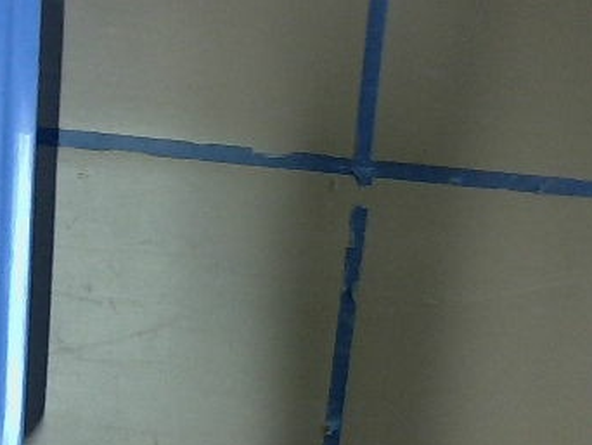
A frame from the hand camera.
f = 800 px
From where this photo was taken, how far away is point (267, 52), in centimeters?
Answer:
Its depth is about 44.4 centimeters.
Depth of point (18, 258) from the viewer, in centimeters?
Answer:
42.5 centimeters from the camera.
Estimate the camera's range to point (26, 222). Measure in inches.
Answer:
Point (26, 222) sits about 16.6 inches away.
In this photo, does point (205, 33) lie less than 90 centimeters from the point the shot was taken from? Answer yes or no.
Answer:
yes
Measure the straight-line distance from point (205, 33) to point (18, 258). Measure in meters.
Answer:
I'd say 0.159 meters.
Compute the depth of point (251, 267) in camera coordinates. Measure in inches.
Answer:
It's 18.3 inches away.
